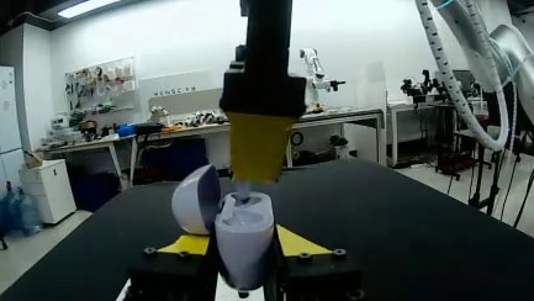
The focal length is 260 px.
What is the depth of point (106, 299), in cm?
21.9
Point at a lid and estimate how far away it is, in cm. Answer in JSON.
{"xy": [195, 196], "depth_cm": 10.2}
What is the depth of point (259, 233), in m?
0.10
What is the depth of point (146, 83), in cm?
302.9
